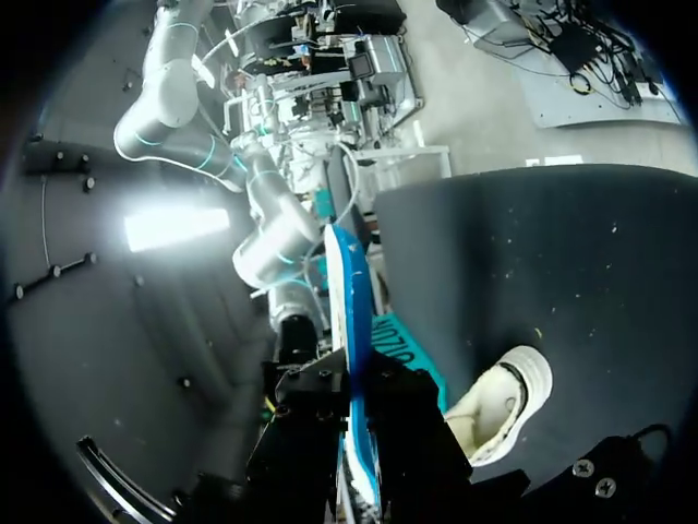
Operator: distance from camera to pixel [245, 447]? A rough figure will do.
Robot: roughly 208 centimetres
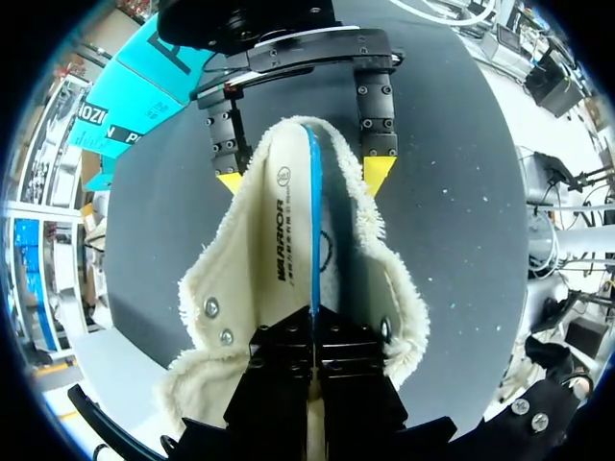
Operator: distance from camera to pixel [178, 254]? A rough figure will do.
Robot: roughly 19 centimetres
